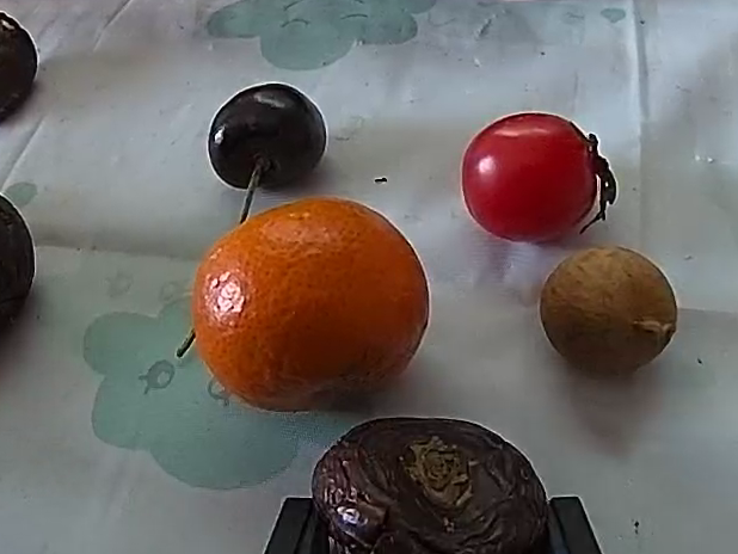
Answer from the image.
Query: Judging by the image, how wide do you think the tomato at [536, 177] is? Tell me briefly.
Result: Just about 3.0 centimeters.
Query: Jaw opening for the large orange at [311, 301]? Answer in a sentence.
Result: I'd say 4.0 centimeters.
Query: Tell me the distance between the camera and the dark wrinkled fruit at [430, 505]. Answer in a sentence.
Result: It's 10.8 centimeters away.
